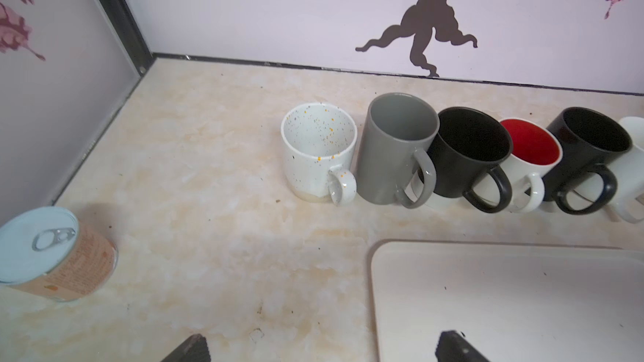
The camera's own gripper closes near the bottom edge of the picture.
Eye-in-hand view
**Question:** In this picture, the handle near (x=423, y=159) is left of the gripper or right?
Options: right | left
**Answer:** right

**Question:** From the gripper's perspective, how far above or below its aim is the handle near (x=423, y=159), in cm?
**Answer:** 1.5cm up

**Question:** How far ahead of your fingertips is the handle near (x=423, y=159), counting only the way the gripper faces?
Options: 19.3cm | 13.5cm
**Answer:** 19.3cm

